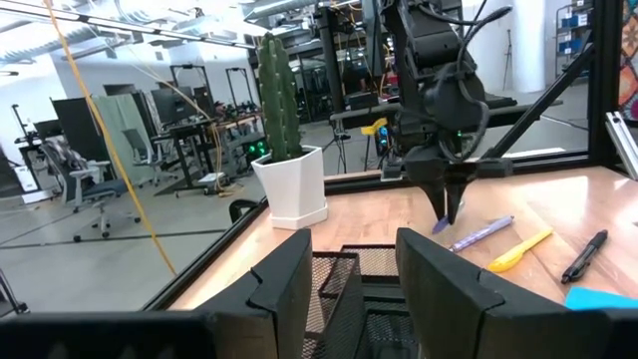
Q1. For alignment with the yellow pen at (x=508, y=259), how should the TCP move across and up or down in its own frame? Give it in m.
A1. Move the gripper 0.227 meters to the right and 0.175 meters down.

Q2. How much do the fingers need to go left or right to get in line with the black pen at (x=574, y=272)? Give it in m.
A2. From here, 0.272 meters to the right.

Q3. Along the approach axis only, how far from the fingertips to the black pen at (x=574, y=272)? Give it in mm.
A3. About 206 millimeters, forward only.

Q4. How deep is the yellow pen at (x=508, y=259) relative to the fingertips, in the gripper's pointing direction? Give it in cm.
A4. Still 25.3 centimeters.

